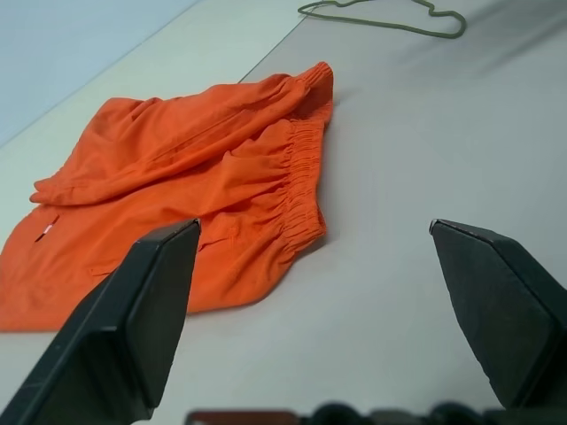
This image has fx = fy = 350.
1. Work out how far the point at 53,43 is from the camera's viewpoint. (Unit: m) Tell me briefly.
0.593 meters from the camera.
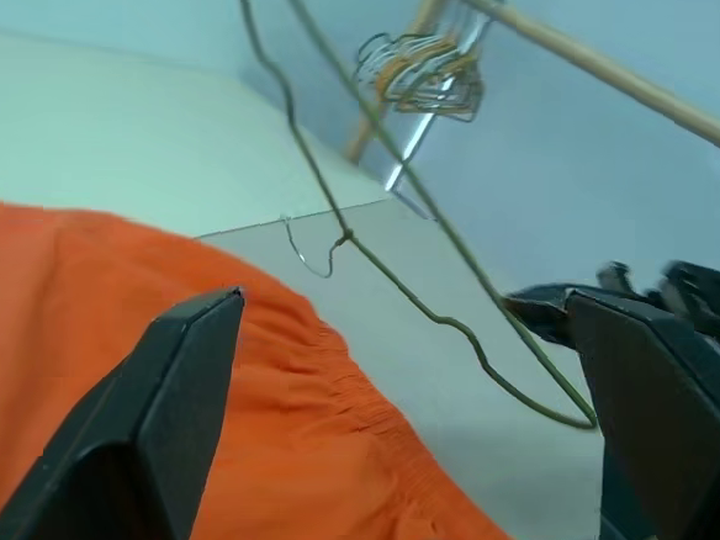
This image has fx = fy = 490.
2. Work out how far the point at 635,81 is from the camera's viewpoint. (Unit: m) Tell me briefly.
0.668 meters from the camera.
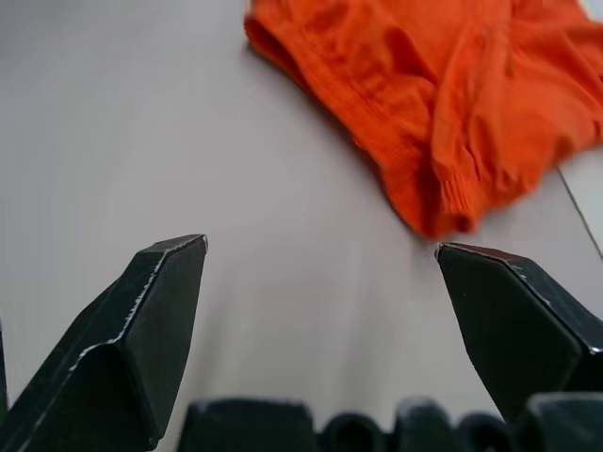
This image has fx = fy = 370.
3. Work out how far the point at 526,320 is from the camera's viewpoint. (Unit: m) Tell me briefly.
0.065 meters from the camera.
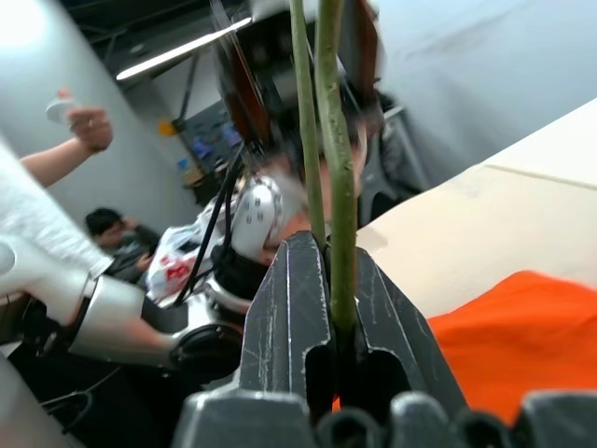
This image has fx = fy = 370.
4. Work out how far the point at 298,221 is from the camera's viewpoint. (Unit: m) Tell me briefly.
0.271 meters from the camera.
